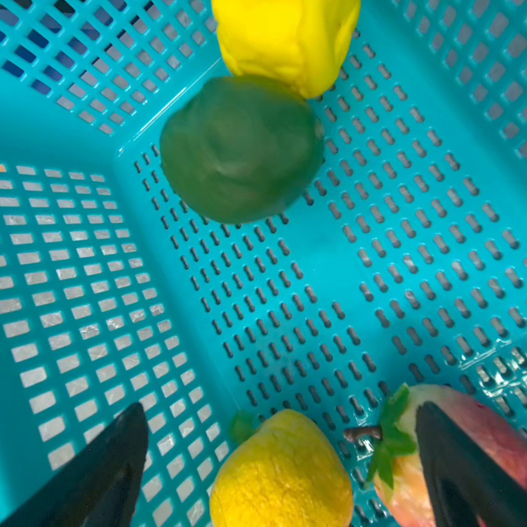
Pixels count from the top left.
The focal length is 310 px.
**Question:** If the picture were gradually cropped from its left side, which of the red fruit near (499, 439) or the yellow fruit near (283, 479) would survive longer?
**Answer:** The red fruit.

**Question:** If a vertical line swept across the image from right to left, which would it hit last: the red fruit near (499, 439) or the yellow fruit near (283, 479)?
**Answer:** The yellow fruit.

